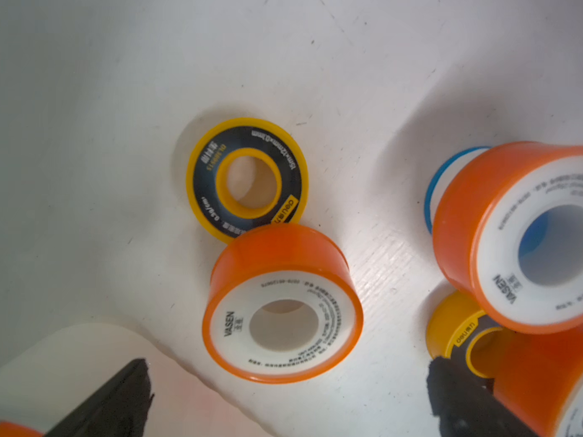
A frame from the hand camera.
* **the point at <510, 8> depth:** 123 millimetres
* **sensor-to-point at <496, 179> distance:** 101 millimetres
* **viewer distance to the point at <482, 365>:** 148 millimetres
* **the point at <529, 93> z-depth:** 131 millimetres
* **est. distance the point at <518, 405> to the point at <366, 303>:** 81 millimetres
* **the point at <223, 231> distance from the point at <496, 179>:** 112 millimetres
